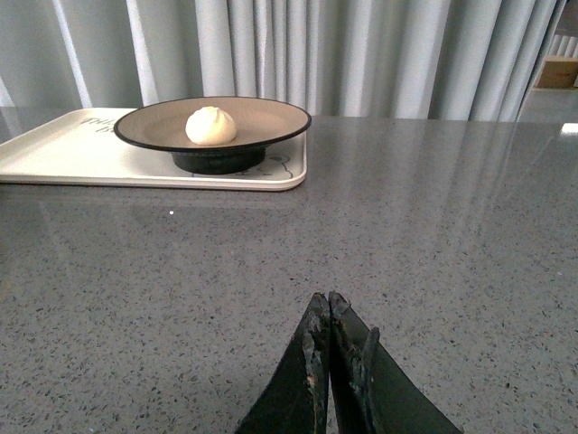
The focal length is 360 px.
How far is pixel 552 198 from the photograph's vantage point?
379 mm

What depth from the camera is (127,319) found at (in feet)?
0.74

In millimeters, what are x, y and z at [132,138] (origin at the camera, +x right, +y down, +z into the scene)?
(-163, -86, 371)

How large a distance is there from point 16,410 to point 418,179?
40.0 cm

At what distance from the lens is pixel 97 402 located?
179mm

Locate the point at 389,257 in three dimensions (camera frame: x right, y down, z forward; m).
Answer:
(0.079, 0.028, 0.285)

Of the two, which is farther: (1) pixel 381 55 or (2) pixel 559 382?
(1) pixel 381 55

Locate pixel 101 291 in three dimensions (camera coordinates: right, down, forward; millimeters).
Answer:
(-131, 49, 249)

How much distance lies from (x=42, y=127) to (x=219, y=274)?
0.44 metres

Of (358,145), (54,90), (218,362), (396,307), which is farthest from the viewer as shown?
(54,90)

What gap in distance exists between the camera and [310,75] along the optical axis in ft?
2.02

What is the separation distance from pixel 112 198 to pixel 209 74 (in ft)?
1.12

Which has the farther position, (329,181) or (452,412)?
(329,181)

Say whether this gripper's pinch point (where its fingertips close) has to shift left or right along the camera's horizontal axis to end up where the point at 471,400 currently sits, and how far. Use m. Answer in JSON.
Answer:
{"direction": "right", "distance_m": 0.085}

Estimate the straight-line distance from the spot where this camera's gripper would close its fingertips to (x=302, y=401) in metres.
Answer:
0.04

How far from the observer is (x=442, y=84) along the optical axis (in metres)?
0.64

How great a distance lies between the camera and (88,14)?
0.59 meters

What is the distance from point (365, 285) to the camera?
256mm

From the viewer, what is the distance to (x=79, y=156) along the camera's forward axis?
0.46 meters

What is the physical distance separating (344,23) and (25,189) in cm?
51.6

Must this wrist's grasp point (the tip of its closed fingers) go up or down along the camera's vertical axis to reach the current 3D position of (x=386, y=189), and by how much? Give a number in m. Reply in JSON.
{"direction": "up", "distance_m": 0.057}

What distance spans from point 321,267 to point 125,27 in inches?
22.75

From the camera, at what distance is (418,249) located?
0.970ft

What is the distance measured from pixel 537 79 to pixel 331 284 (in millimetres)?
581

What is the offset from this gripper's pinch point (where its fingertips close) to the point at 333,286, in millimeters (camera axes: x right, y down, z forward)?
(23, 23, 154)

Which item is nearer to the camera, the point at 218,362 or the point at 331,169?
the point at 218,362

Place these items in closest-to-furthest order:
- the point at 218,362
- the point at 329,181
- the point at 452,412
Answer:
the point at 452,412, the point at 218,362, the point at 329,181
